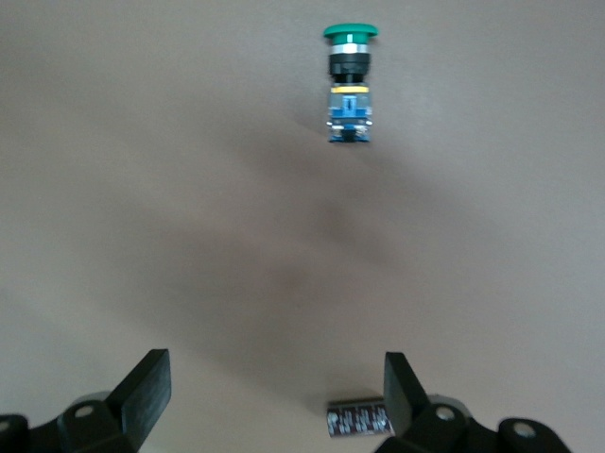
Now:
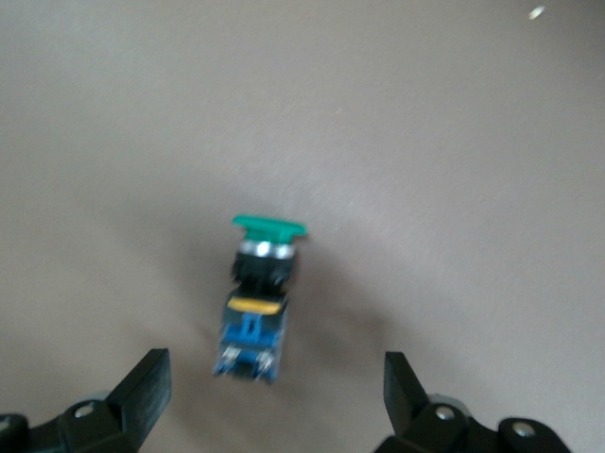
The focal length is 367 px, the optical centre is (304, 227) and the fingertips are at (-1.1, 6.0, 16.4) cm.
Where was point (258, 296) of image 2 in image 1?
[351, 84]
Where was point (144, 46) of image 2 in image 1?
out of view
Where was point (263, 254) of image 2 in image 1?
[349, 53]
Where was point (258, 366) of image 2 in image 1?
[357, 133]
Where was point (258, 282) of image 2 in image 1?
[349, 74]
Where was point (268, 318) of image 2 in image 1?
[361, 98]
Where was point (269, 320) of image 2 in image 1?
[362, 99]
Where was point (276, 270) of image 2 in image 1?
[361, 62]
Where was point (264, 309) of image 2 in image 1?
[357, 91]
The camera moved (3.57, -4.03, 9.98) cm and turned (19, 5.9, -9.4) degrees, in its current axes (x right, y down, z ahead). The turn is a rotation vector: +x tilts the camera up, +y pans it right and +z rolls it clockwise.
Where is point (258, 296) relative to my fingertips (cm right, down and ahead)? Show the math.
Match in image 1: (351, 84)
Lens distortion: small
With the camera's turn undone = (351, 84) rotated by (-19, -5.9, 9.4) degrees = (322, 218)
Disparity in y = 218 − 296 = -78 px
Pixels from centre = 218 − 227 = -9 px
Depth = (focal length × move down − pixels from centre × move ahead) / disparity = (367 × (-4.03) − (-9) × 9.98) / (-78) = (-1479.01 − (-89.82)) / (-78) = -1389.19 / (-78) = 17.8 cm
Right of the camera = (x − centre x) × depth / focal length = (258 − 304) × 17.8 / 367 = -2.2 cm
Down from the camera = (y − centre y) × depth / focal length = (296 − 227) × 17.8 / 367 = 3.3 cm
Offset = (right, down, depth) − fingertips = (-2.2, 3.3, 17.8) − (-1.1, 6.0, 16.4) = (-1.1, -2.7, 1.4) cm
Between the fingers? no
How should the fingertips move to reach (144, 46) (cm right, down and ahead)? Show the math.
Match in image 1: out of view, so can't triangulate
Estimated depth ≈ 21.0 cm
Right of the camera ≈ -9.3 cm
Down from the camera ≈ -10.5 cm
Offset = (right, down, depth) − fingertips = (-9.3, -10.5, 21.0) − (-1.1, 6.0, 16.4) = (-8.2, -16.5, 4.6) cm
Between the fingers? no
